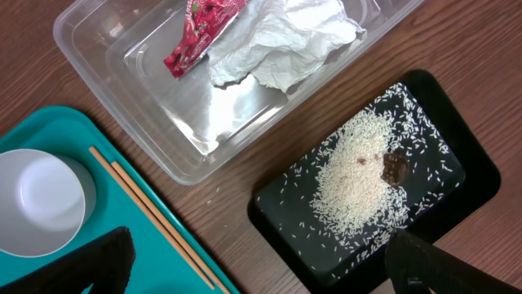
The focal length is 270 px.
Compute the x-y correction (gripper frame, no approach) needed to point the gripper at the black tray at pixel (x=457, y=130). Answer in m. To line the gripper up with the black tray at pixel (x=457, y=130) in its own frame, it should move 0.246 m to the right and 0.047 m down.
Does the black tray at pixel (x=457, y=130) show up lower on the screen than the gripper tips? Nope.
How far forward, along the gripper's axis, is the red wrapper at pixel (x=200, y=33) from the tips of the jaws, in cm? 24.1 cm more.
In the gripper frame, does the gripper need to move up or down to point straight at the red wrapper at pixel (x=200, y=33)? In gripper coordinates, the vertical direction toward the red wrapper at pixel (x=200, y=33) is up.
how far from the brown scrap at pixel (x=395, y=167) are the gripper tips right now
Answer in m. Distance is 0.306 m.
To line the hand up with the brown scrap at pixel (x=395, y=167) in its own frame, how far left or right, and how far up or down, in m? You'd move 0.176 m to the right and 0.097 m down.
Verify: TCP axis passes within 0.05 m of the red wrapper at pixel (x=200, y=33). Nope.
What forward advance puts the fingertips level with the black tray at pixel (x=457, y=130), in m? 0.236 m forward.
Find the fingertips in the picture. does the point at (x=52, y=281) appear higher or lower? The point at (x=52, y=281) is lower in the picture.
